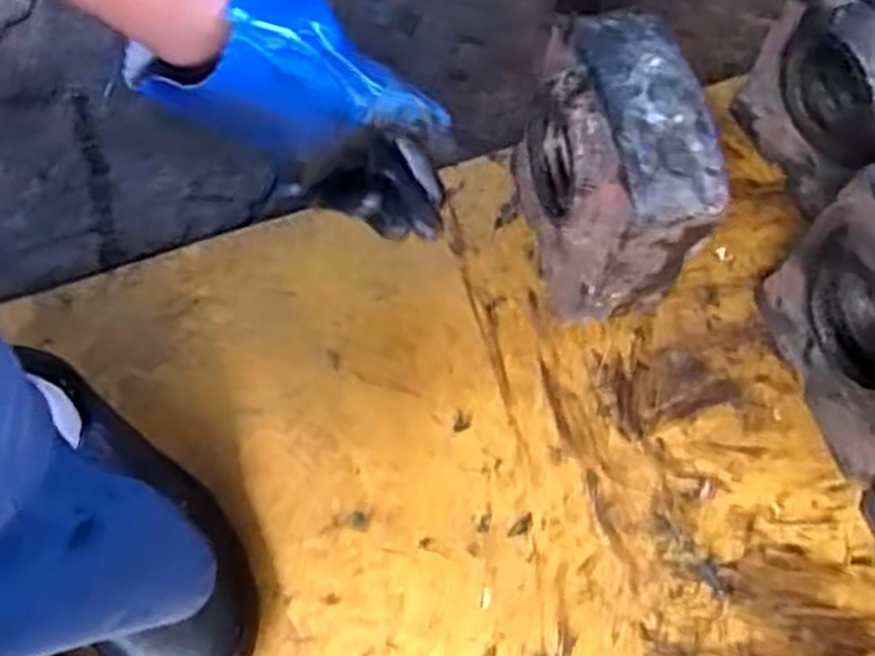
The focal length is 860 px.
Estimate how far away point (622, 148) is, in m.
0.54
